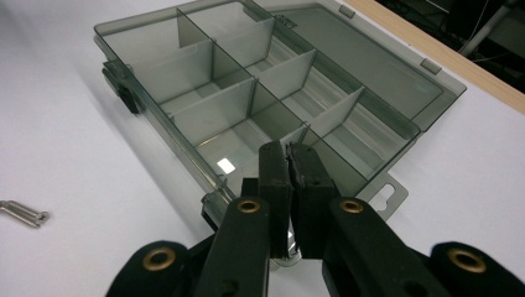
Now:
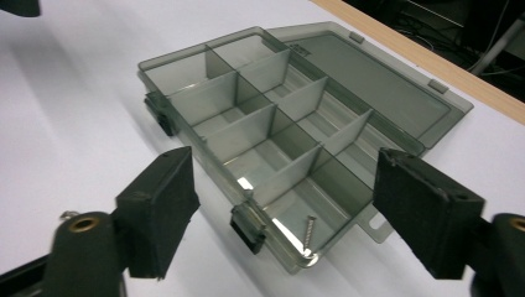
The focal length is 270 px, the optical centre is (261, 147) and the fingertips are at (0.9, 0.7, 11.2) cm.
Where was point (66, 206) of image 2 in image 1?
[5, 194]
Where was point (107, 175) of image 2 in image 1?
[57, 158]
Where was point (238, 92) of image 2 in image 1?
[215, 64]
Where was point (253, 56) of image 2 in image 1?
[233, 26]
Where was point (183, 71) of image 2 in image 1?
[151, 38]
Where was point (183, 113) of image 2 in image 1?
[148, 86]
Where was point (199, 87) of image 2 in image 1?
[168, 56]
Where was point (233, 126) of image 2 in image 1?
[206, 102]
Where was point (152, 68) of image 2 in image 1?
[112, 33]
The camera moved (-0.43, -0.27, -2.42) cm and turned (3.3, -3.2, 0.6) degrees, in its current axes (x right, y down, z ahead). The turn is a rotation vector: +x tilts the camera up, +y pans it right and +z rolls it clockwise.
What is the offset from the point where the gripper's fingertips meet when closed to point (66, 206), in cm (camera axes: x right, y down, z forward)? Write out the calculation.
Same point in image 1: (5, 194)
Lens distortion: small
Corrected for the turn = (5, 194) rotated by (-3.3, 3.2, -0.6) degrees = (30, 210)
Disparity in x = 30 − 66 = -36 px
Pixels from centre = 30 − 261 = -231 px
Depth = (focal length × move right − pixels from centre × move ahead) / disparity = (270 × (-0.43) − (-231) × (-2.42)) / (-36) = (-116.1 − 559.02) / (-36) = -675.12 / (-36) = 18.8 cm
Right of the camera ≈ -13.8 cm
Down from the camera ≈ 4.1 cm
Offset = (right, down, depth) − fingertips = (-13.8, 4.1, 18.8) − (0.9, 0.7, 11.2) = (-14.7, 3.4, 7.6) cm
Would the fingertips close on that exact spot? no
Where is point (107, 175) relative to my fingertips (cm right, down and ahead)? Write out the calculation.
Same point in image 1: (57, 158)
Lens distortion: small
Corrected for the turn = (57, 158) rotated by (-3.3, 3.2, -0.6) degrees = (79, 175)
Disparity in x = 79 − 107 = -28 px
Pixels from centre = 79 − 261 = -182 px
Depth = (focal length × move right − pixels from centre × move ahead) / disparity = (270 × (-0.43) − (-182) × (-2.42)) / (-28) = (-116.1 − 440.44) / (-28) = -556.54 / (-28) = 19.9 cm
Right of the camera ≈ -11.5 cm
Down from the camera ≈ 2.0 cm
Offset = (right, down, depth) − fingertips = (-11.5, 2.0, 19.9) − (0.9, 0.7, 11.2) = (-12.4, 1.3, 8.7) cm
Would the fingertips close on that exact spot? no
